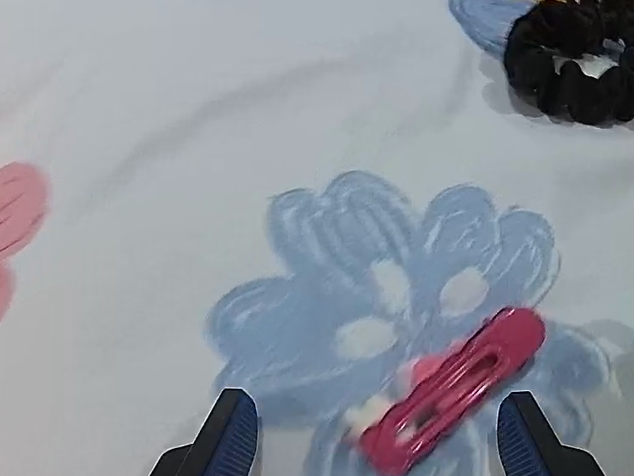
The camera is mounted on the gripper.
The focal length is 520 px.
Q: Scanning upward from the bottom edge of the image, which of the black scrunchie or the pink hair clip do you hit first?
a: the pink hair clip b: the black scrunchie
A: a
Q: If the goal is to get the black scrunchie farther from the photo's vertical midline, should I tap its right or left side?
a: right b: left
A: b
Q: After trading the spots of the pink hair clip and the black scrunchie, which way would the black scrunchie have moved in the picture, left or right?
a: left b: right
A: a
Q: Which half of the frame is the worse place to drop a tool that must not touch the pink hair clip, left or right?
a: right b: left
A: a
